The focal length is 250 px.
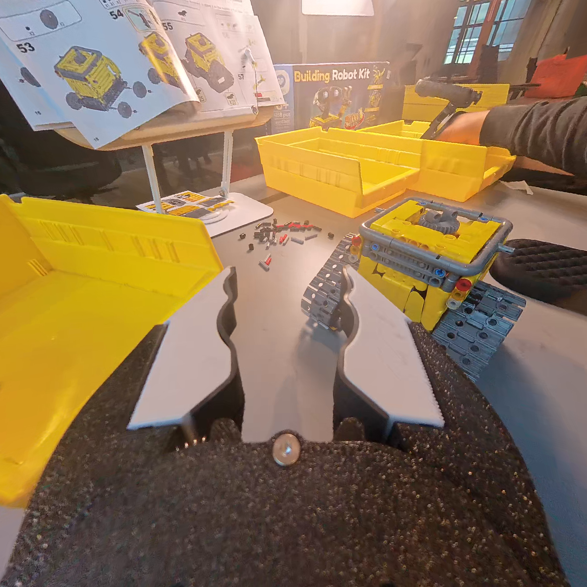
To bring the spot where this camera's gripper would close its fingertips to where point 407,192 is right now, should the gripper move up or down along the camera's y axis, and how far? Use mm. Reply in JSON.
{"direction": "up", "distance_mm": 215}

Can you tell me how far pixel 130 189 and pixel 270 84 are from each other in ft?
8.583

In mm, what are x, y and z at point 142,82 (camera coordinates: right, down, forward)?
(-172, -240, 280)

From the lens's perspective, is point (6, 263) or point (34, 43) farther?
point (6, 263)

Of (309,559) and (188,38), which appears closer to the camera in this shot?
(309,559)

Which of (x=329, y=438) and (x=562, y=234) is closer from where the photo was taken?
(x=329, y=438)

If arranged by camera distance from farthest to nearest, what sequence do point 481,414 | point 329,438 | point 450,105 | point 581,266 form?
point 450,105, point 581,266, point 329,438, point 481,414

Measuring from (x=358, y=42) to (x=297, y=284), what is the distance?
2.222 feet

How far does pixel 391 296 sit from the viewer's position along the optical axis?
0.200 metres

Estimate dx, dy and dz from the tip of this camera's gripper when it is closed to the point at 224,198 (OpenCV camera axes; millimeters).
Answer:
(-145, -185, 367)

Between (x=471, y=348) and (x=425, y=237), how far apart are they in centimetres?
8.6

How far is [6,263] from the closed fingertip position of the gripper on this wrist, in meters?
0.388

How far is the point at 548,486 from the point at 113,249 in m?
0.439

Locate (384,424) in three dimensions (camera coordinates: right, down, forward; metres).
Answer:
(0.024, 0.034, 0.064)

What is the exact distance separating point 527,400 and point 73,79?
0.528 m

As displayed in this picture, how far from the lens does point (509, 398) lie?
204mm

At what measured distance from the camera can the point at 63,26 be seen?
0.251 metres

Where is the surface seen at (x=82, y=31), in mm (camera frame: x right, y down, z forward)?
(-220, -273, 257)

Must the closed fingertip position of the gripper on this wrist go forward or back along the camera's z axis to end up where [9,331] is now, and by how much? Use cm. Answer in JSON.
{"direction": "forward", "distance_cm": 11.2}

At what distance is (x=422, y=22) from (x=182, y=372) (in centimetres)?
96.8

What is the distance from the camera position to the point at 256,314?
284 millimetres

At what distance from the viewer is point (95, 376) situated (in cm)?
22.5

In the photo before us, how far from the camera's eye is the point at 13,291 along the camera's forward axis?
31.4 centimetres

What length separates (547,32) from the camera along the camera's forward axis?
11.889 feet

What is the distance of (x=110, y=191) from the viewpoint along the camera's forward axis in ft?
7.474

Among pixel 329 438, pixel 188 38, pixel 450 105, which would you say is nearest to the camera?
pixel 329 438

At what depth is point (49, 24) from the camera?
247 mm
